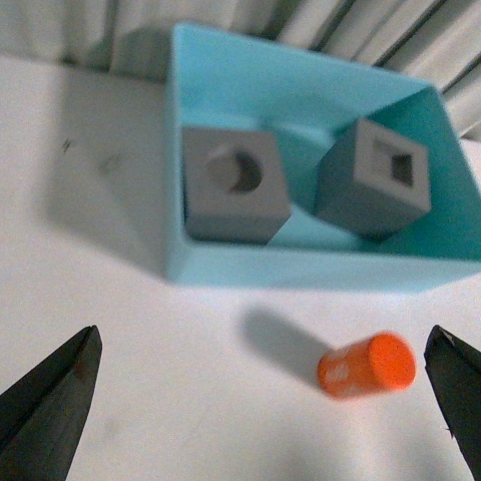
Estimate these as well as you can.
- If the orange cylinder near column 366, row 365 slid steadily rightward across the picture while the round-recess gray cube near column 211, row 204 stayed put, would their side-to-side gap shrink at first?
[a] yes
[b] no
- b
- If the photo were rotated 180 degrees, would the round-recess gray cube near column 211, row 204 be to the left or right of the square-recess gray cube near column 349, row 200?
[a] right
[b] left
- a
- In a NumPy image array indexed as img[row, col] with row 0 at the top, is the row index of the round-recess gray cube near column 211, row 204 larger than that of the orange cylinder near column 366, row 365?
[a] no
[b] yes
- a
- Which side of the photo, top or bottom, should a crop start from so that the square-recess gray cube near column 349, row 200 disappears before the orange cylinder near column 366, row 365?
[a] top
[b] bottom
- a
